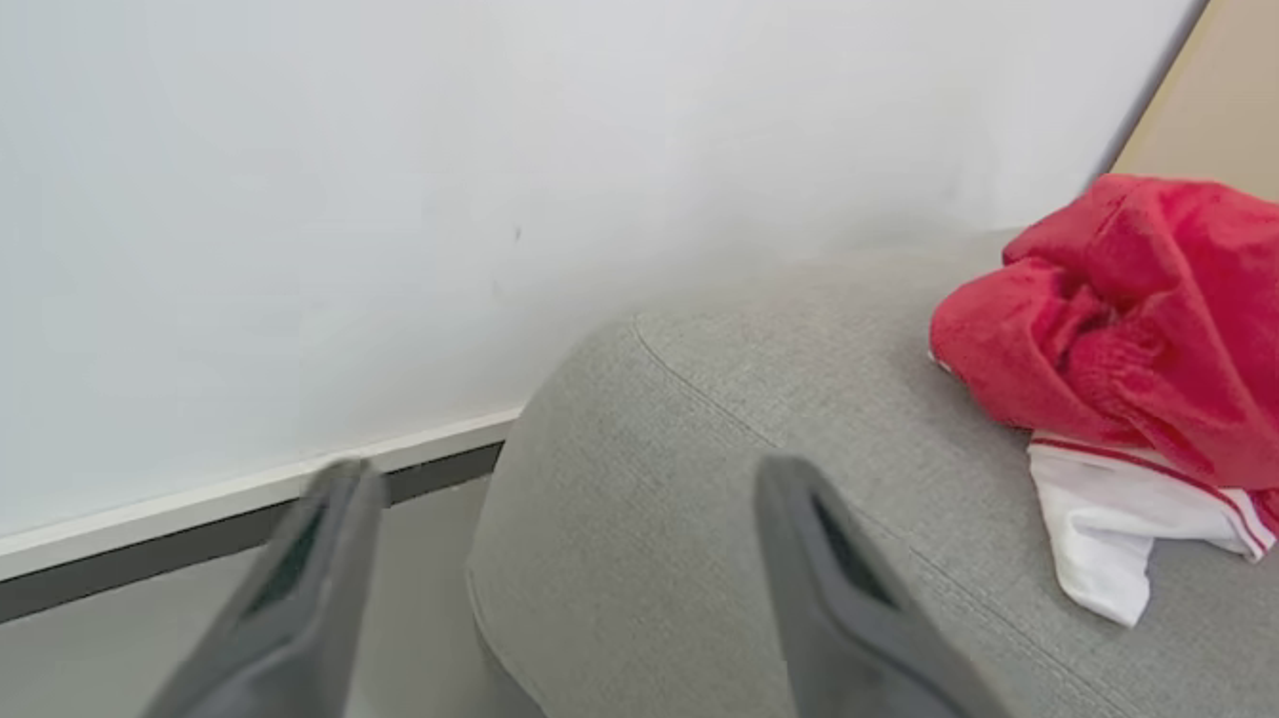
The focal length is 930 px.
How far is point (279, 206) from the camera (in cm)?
58.2
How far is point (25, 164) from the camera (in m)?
0.47
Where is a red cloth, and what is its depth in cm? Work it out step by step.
Pixel: (1123, 345)
Edges: (1157, 450), (1255, 198)
Span in pixels = √((1255 − 1157)² + (450 − 198)²) = 270 px
True span ≈ 11.6 cm
Distance = focal length × true span ÷ span in pixels = 930 × 11.6 ÷ 270 = 40.0 cm
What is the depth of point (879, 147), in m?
1.03
